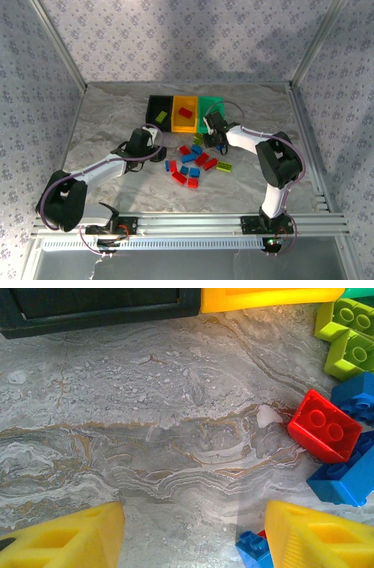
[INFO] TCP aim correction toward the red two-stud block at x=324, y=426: right 94 mm, then up 3 mm
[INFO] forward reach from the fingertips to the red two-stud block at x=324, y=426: 80 mm
